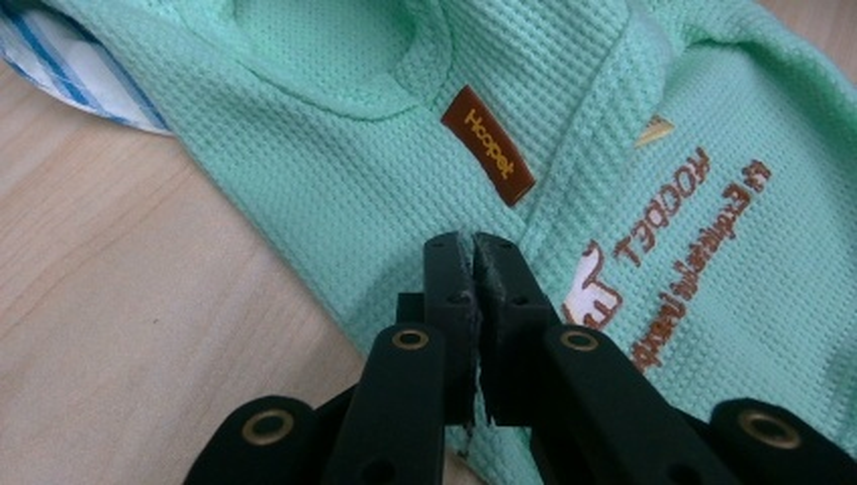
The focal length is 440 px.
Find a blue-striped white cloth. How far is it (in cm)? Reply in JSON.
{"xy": [51, 51], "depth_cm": 10.3}
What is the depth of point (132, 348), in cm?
10.3
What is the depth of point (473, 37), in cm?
11.0
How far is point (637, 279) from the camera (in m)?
0.11
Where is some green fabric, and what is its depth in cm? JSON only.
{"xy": [302, 89], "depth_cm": 10.0}
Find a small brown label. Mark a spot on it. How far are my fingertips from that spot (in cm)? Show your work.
Where the fingertips would meet: pixel (466, 271), depth ≈ 11.4 cm
Small brown label: pixel (467, 118), depth ≈ 10.2 cm
Ahead = object depth − fingertip depth = 10.2 − 11.4 = -1.2 cm
Right of the fingertips ≈ 0.0 cm
Down from the fingertips ≈ -3.6 cm
Distance = √(ahead² + right² + down²) = √((-1.2)² + 0.0² + (-3.6)²) = 3.8 cm
